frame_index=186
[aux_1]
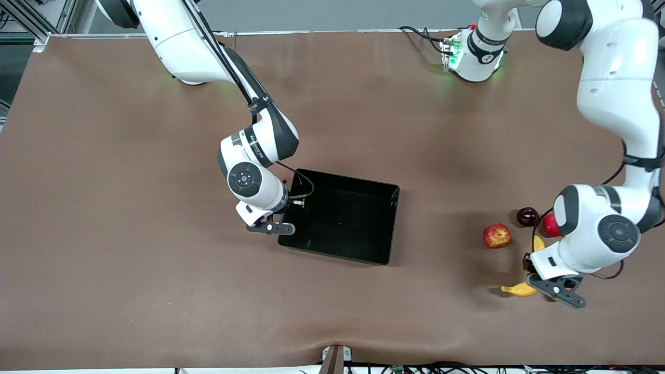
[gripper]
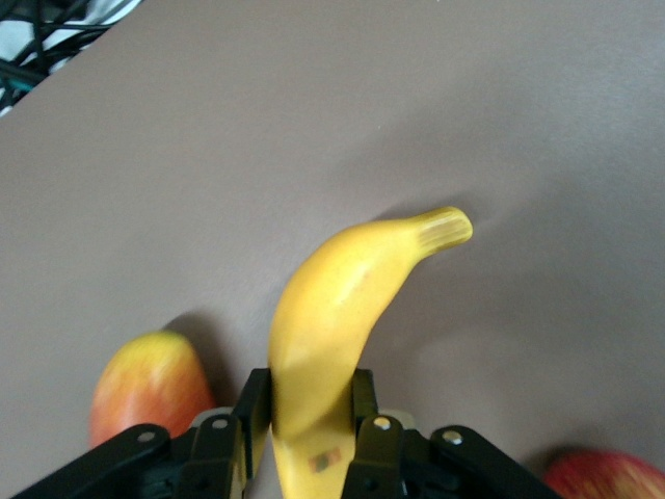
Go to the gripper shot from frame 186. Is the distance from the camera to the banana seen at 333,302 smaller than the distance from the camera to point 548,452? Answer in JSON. {"answer": true}
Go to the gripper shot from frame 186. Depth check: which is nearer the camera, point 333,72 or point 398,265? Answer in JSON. {"answer": "point 398,265"}
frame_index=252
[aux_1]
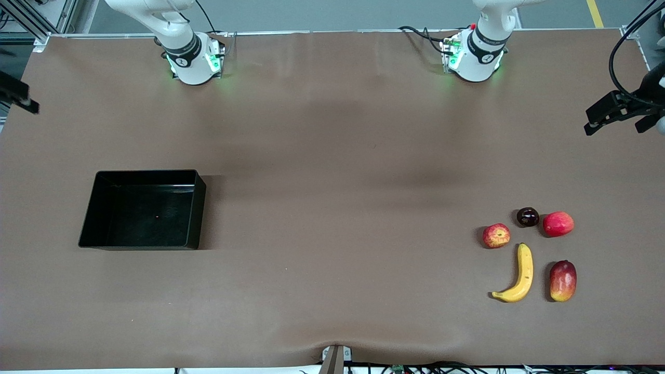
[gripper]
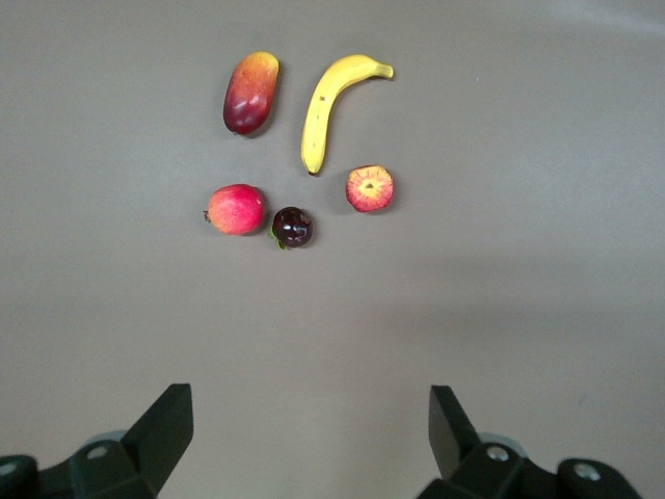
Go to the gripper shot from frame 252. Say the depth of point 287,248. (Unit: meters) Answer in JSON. {"answer_m": 0.625}
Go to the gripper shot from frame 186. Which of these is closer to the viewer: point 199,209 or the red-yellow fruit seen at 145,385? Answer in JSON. {"answer": "red-yellow fruit seen at 145,385"}
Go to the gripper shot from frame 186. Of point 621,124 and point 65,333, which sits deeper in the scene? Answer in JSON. {"answer": "point 65,333"}
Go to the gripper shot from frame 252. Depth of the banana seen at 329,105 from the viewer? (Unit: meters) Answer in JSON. {"answer_m": 0.580}
